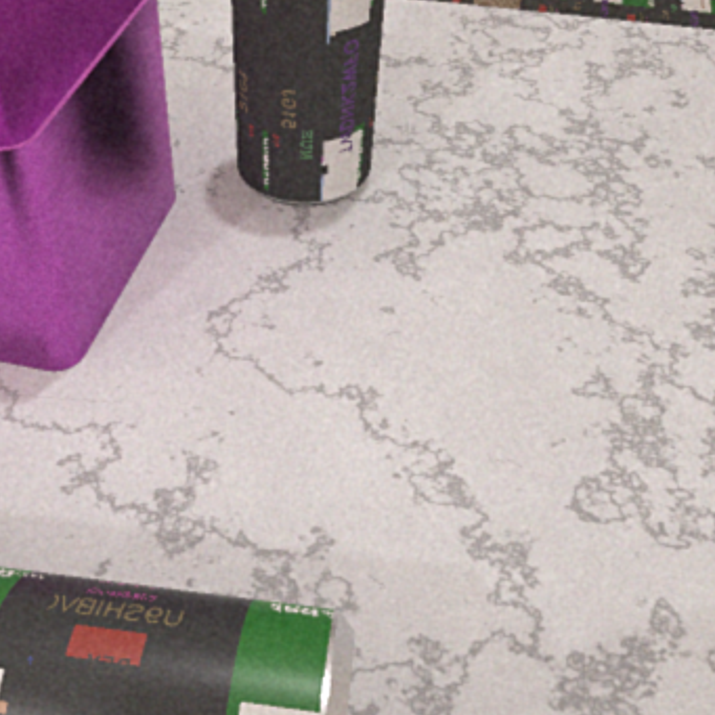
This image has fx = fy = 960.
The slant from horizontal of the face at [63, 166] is 90 degrees.
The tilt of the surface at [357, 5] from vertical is 0 degrees.
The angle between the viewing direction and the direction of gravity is 47 degrees.
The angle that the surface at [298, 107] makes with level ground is 90 degrees.
